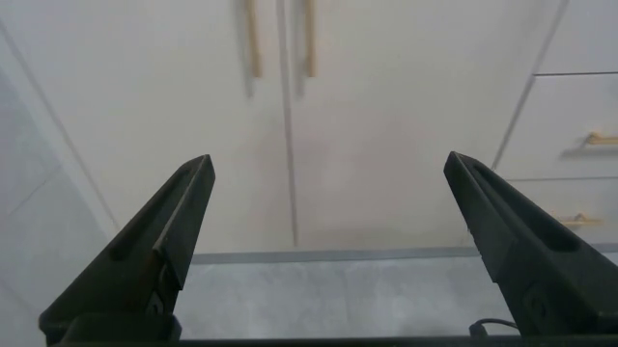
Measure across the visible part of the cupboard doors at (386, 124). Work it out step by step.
Real size ≈ 39.4 cm
Opposite edges: (293, 124), (507, 124)
Size in pixels = 507 - 293 = 214 px
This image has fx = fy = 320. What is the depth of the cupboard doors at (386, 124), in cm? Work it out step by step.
Distance = focal length * real size / size in pixels = 320 * 39.4 / 214 = 58.9 cm
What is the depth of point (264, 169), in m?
0.621
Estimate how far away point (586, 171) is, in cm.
65.0
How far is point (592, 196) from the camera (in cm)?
69.9
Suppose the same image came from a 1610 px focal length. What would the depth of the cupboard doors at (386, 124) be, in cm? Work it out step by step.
Distance = focal length * real size / size in pixels = 1610 * 39.4 / 214 = 296.4 cm
